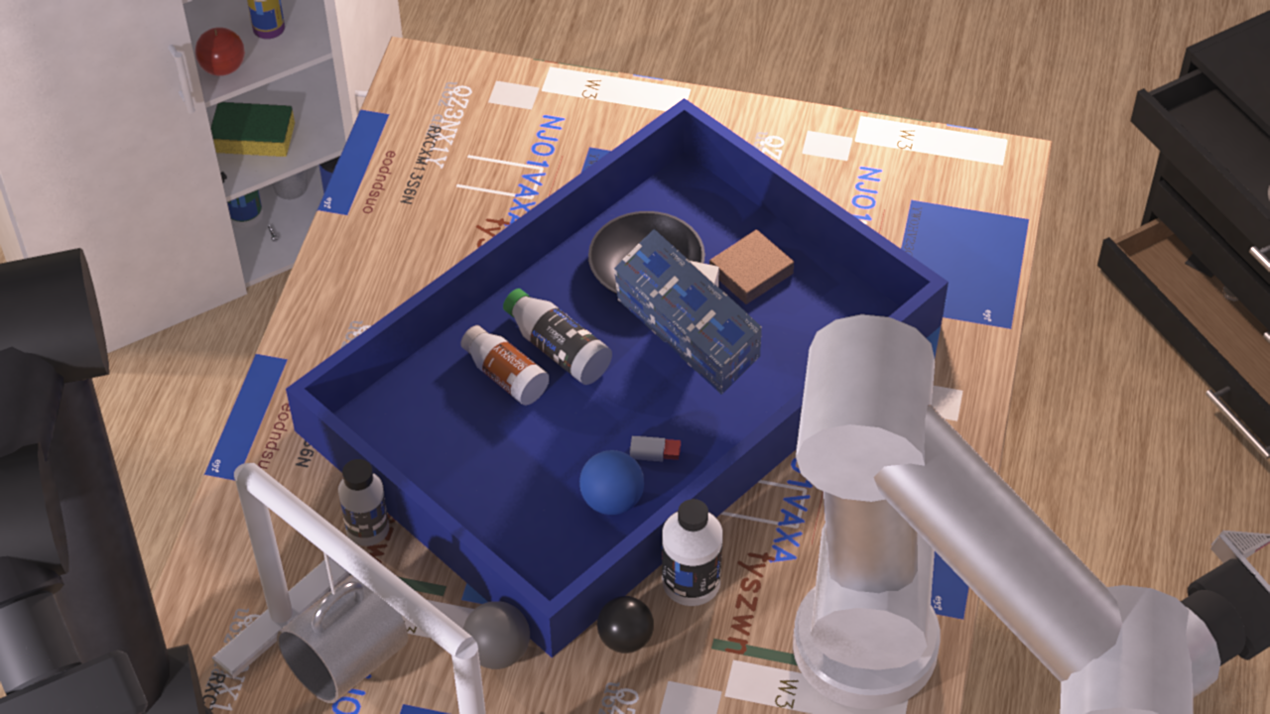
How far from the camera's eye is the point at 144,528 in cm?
320.1

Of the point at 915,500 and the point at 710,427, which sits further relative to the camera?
the point at 710,427

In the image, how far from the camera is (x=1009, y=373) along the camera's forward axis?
8.037ft

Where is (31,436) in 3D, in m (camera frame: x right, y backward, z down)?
(-0.470, -1.745, 0.062)

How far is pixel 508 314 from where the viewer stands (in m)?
2.50

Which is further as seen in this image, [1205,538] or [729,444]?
[1205,538]

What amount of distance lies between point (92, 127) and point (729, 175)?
38.19 inches

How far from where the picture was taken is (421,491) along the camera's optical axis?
7.436ft

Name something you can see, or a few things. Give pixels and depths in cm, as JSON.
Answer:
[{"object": "mug", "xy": [341, 640], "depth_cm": 211.4}]

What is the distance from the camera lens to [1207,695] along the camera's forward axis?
302.2cm

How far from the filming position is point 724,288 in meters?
2.52

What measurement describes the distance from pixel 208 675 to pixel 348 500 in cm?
22.1

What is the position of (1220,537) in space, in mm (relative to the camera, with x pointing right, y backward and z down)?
(525, -2009, 162)

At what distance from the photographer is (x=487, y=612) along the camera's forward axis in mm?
2188

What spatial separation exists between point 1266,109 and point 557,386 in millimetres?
1243

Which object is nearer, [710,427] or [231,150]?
[710,427]

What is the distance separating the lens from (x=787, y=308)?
8.216ft

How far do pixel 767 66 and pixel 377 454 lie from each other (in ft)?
5.45
